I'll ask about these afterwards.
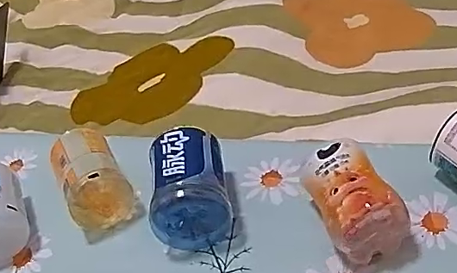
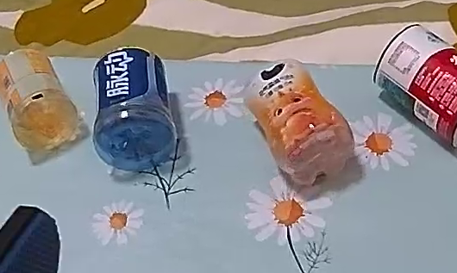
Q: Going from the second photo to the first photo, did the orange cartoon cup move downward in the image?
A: Yes
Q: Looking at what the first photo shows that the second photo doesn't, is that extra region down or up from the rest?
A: Up
